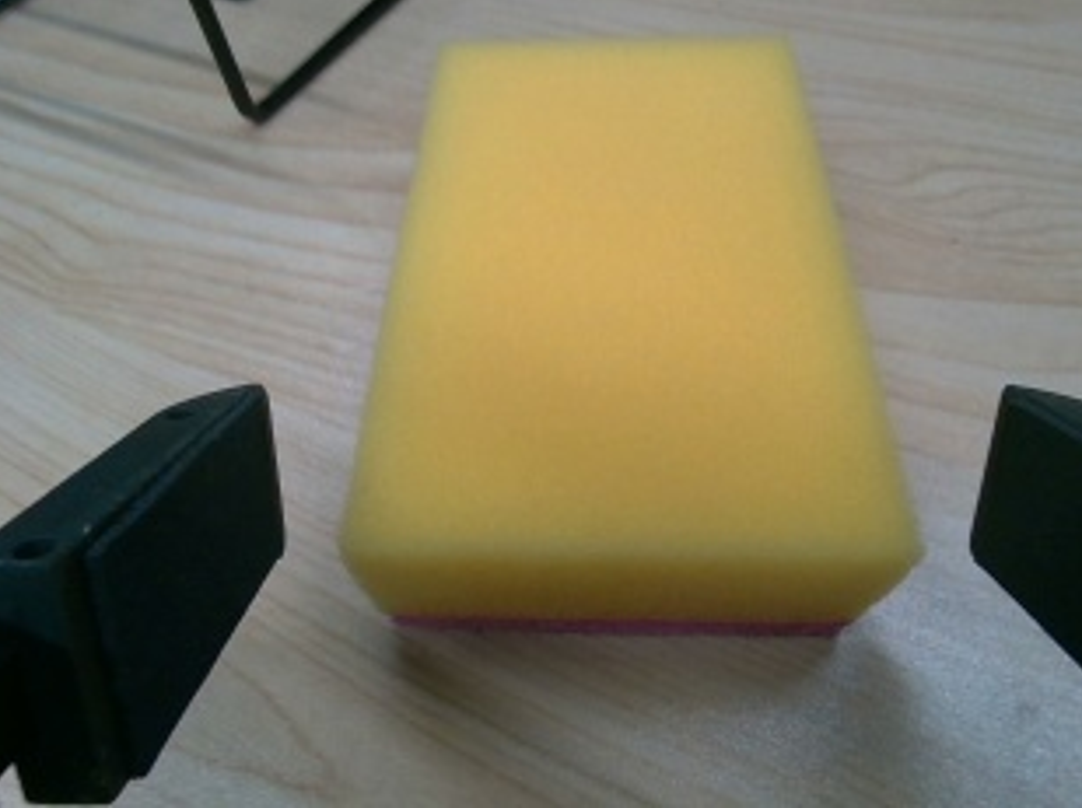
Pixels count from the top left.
Query: I'm about to grab the sponge. How wide is it? Reply in plain English.
Result: Best guess: 6.1 centimetres.
